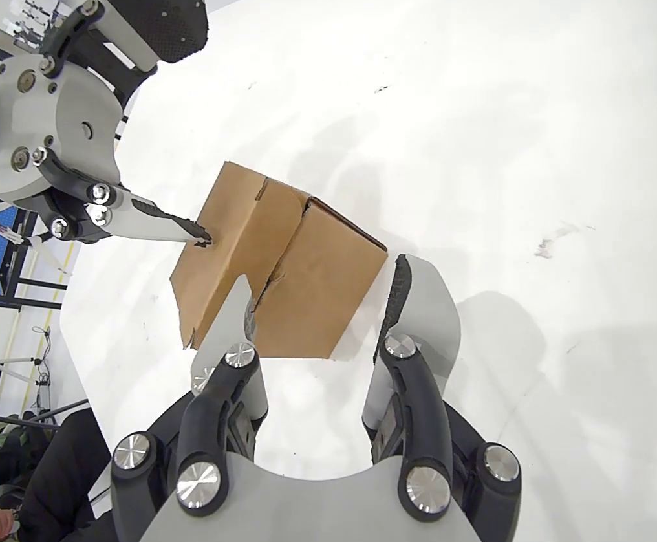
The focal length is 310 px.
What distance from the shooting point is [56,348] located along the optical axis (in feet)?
8.51

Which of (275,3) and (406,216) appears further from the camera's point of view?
(275,3)

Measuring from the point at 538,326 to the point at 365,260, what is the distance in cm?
9.3

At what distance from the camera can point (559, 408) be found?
0.13 meters

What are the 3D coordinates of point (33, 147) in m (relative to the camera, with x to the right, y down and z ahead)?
(-0.135, -0.057, 0.135)

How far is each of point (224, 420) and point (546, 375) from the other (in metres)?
0.14

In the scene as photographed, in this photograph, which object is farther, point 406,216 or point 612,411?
point 406,216

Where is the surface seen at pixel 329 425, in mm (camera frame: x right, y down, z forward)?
(-1, 97, 190)

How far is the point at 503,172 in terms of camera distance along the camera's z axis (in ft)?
0.53

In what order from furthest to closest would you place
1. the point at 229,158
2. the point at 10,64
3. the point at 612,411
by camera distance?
1. the point at 229,158
2. the point at 10,64
3. the point at 612,411

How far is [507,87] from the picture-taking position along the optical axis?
0.17 m

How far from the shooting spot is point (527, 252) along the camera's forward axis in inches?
5.76

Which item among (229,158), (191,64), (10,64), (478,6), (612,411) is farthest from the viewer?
(191,64)

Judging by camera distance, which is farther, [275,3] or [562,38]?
[275,3]

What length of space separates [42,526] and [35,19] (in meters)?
4.56

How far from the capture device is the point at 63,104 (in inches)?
5.45

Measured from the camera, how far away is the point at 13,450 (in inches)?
49.21

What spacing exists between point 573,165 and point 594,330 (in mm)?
78

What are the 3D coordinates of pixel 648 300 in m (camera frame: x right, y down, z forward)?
(0.129, 0.012, 0.115)

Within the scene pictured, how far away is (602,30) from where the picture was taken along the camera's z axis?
14.3 cm

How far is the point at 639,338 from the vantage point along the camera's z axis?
114 mm

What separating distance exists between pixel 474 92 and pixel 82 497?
131.5cm

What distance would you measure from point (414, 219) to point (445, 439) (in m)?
0.14
